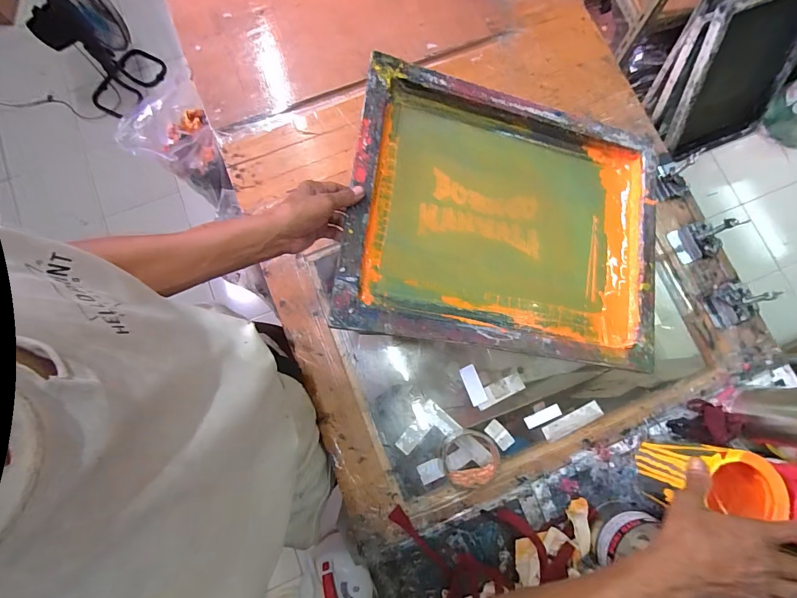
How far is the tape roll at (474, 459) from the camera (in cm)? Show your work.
Endpoints: (469, 429), (469, 489)
Actual size ≈ 9.3 cm
Size in pixels = 489 − 429 = 60 px
Focal length ≈ 380 px
Distance = focal length × actual size / size in pixels = 380 × 9.3 / 60 = 58.9 cm
